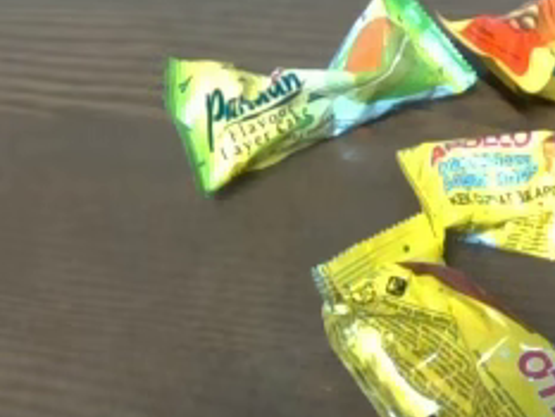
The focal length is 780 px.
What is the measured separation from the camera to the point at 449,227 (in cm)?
26.4

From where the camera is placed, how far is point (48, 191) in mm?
315

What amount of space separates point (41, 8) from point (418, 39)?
205 mm

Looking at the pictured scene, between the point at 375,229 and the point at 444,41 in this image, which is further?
the point at 444,41

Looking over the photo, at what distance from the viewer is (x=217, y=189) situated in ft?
0.958

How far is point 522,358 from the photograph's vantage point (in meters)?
0.211

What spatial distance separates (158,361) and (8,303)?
0.205 feet

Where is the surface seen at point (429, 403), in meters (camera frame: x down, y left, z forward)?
(0.055, -0.043, 0.218)

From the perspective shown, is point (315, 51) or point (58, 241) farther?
point (315, 51)

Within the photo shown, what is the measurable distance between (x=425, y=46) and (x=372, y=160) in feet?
0.168

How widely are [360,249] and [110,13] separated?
0.710 ft

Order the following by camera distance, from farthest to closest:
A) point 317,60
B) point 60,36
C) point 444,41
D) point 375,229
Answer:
point 60,36, point 317,60, point 444,41, point 375,229

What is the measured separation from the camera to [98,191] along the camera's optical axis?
1.023 feet

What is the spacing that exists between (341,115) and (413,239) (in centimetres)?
7.7

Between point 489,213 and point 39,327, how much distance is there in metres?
0.160

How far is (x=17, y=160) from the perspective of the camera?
0.328 metres

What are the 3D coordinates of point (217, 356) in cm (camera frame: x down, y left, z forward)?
(4.8, 1.9, 25.8)

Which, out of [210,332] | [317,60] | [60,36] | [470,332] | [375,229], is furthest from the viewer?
[60,36]

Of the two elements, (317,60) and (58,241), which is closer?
(58,241)

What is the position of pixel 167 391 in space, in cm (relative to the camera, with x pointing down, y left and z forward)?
(5.8, 3.5, 25.1)

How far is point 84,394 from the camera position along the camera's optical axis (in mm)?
253

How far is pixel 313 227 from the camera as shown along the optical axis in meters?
0.290

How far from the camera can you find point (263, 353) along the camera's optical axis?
0.257 metres
